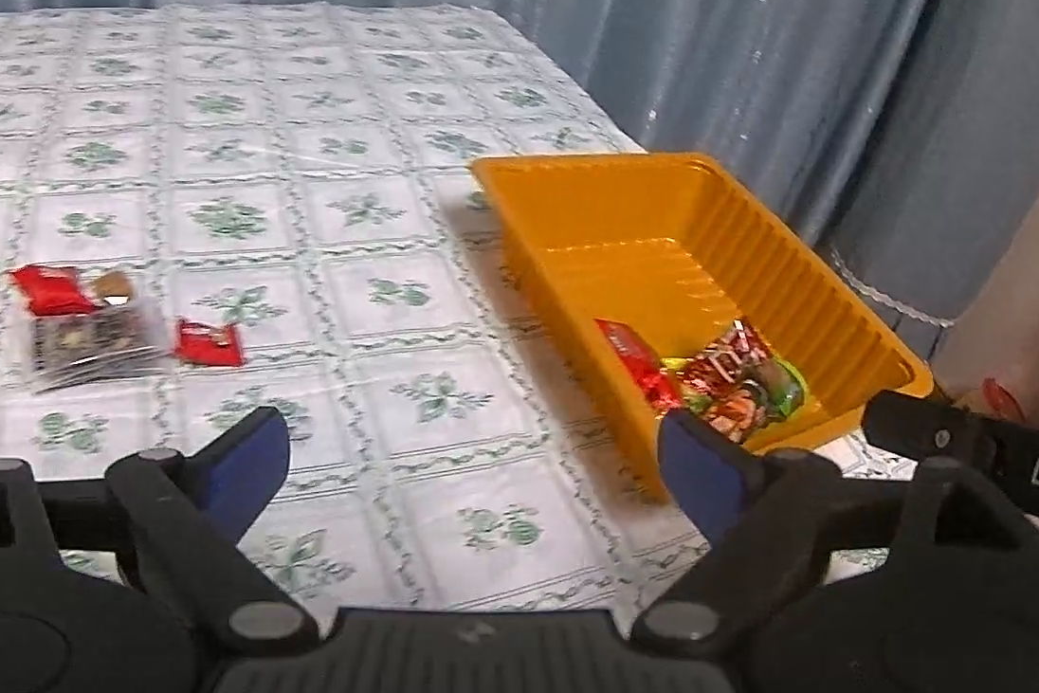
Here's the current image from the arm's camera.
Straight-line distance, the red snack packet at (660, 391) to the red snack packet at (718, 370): 4.0 cm.
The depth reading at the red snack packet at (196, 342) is 36.0 cm.
